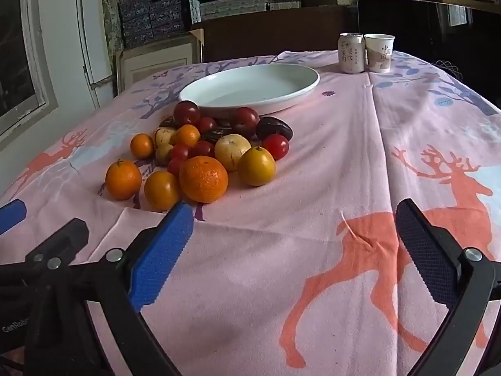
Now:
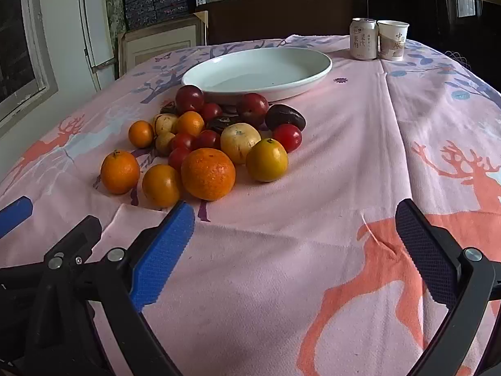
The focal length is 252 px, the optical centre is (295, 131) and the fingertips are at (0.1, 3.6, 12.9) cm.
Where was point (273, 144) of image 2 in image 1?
[261, 151]
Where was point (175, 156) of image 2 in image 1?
[173, 164]
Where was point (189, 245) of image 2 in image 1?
[187, 245]
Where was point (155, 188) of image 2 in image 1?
[156, 192]
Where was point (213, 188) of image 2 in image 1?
[208, 190]
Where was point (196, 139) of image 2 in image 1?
[193, 149]
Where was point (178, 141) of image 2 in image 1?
[177, 151]
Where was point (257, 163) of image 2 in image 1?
[247, 169]
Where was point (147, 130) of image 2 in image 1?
[148, 142]
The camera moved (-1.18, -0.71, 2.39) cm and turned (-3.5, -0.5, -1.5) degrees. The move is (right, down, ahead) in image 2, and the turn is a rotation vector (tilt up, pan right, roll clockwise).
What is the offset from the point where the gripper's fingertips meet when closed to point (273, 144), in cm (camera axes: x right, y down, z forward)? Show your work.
Same point in image 1: (261, 151)
Lens distortion: small
Corrected for the turn = (261, 151) rotated by (3.5, 0.5, 1.5) degrees = (263, 135)
Disparity in x = 263 - 273 = -10 px
Pixels from centre = 263 - 295 = -32 px
Depth = (focal length * move right - pixels from centre * move ahead) / disparity = (252 * (-1.18) - (-32) * 2.39) / (-10) = (-297.36 - (-76.48)) / (-10) = -220.88 / (-10) = 22.1 cm
Right of the camera = (x - centre x) * depth / focal length = (273 - 295) * 22.1 / 252 = -1.9 cm
Down from the camera = (y - centre y) * depth / focal length = (144 - 131) * 22.1 / 252 = 1.1 cm
Offset = (right, down, depth) - fingertips = (-1.9, 1.1, 22.1) - (0.1, 3.6, 12.9) = (-2.0, -2.5, 9.2) cm
Would the fingertips close on that exact spot? no
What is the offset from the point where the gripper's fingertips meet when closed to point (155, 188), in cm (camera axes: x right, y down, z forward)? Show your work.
Same point in image 1: (156, 192)
Lens distortion: too large to triangulate
Estimated depth ~ 18.1 cm
Right of the camera ~ -11.6 cm
Down from the camera ~ 4.6 cm
Offset = (right, down, depth) - fingertips = (-11.6, 4.6, 18.1) - (0.1, 3.6, 12.9) = (-11.7, 1.0, 5.2) cm
Would the fingertips close on that exact spot? no
